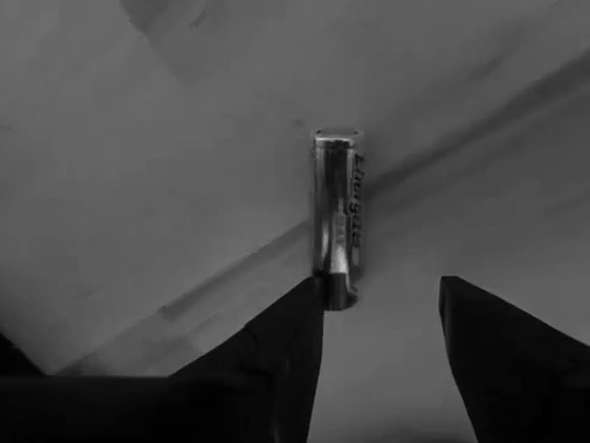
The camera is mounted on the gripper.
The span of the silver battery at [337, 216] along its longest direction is 4.9 centimetres.
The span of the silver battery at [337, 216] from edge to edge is 1.3 centimetres.
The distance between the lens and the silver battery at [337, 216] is 10.3 centimetres.
